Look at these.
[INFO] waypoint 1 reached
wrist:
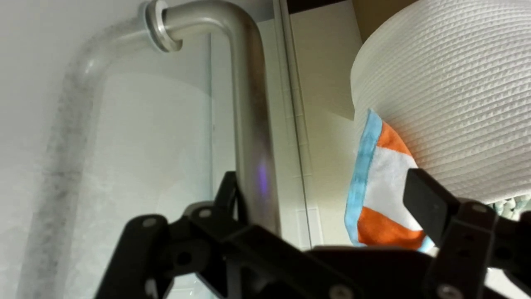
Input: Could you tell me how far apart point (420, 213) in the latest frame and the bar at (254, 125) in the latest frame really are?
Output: 3.5 inches
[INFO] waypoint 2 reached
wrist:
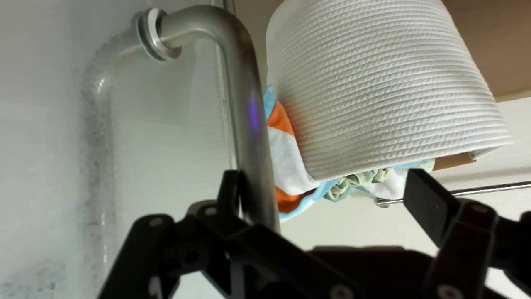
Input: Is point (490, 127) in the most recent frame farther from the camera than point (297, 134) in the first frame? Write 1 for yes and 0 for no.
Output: 0
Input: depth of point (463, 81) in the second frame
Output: 17.8 inches
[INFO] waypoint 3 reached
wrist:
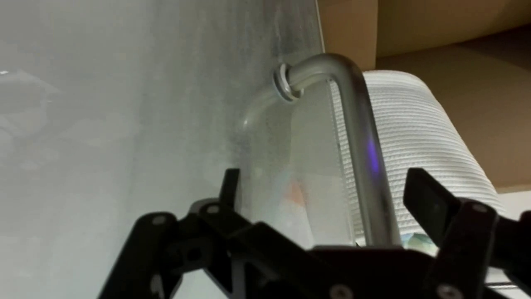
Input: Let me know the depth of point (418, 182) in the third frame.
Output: 5.8 inches
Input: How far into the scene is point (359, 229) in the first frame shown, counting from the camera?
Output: 17.4 inches
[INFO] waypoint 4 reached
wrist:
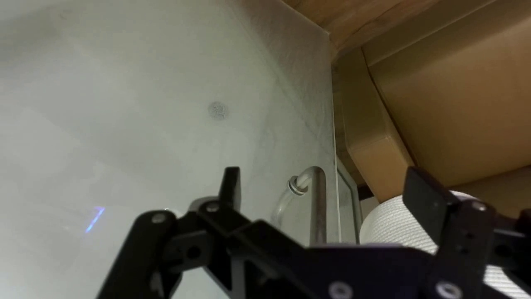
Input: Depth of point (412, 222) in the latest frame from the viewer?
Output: 26.0 inches
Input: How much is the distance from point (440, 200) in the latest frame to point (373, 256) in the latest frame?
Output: 2.1 inches
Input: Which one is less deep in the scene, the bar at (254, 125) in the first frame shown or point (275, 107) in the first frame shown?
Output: The bar at (254, 125) in the first frame shown
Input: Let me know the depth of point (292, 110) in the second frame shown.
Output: 19.4 inches
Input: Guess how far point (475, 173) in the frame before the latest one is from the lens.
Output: 20.4 inches
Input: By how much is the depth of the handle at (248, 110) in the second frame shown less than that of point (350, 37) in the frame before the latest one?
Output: 14.7 inches
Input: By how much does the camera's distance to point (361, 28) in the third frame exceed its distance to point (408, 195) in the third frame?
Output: 13.9 inches
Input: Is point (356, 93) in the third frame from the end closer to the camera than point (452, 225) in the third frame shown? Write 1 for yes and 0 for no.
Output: 0
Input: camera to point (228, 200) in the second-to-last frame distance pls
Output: 5.0 inches
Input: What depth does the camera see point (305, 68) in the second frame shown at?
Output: 18.4 inches
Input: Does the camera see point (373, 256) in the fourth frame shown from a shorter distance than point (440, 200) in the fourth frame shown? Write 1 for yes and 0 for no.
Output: 1
